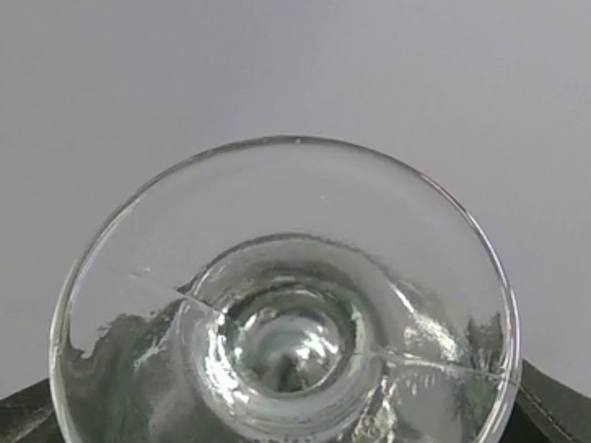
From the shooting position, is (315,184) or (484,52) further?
(484,52)

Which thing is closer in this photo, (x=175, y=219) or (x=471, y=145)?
(x=175, y=219)

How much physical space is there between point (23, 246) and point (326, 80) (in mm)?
335

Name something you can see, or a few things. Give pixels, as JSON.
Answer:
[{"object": "glass", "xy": [285, 347]}]

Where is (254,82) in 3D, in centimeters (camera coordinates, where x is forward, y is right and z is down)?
(60.0, -3.7, -12.8)

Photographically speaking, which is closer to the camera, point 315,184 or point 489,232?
point 315,184

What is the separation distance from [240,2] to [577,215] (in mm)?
381

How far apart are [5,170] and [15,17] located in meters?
0.140

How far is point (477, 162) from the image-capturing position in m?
0.608

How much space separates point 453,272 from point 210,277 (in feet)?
0.126

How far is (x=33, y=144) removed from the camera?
62.0 cm

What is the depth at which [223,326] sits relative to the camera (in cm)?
9.9

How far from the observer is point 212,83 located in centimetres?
60.2

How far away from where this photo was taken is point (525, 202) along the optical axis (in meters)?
0.615

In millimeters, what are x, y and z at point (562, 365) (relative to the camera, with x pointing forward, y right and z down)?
(648, 282, 152)

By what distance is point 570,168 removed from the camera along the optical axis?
23.90 inches

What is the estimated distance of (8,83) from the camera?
24.06 inches

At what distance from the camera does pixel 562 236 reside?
621 mm
